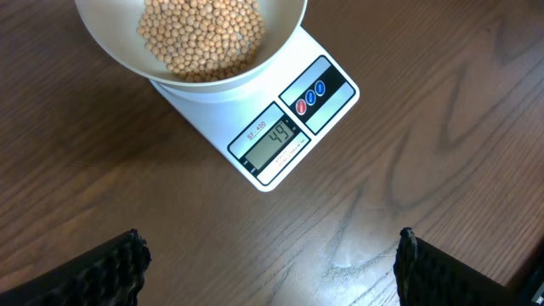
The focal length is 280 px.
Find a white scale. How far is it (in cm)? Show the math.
Position in the image: (274, 115)
Edge pixels: (208, 139), (310, 37)
Span in pixels = sqrt((310 - 208)^2 + (139 - 37)^2) = 144 px
Actual span ≈ 14.9 cm
Depth = focal length * actual span / span in pixels = 280 * 14.9 / 144 = 29.0 cm
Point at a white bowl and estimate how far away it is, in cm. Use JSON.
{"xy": [110, 16], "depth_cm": 21.8}
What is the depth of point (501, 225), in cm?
30.9
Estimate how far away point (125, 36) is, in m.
0.230
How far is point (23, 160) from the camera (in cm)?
26.5
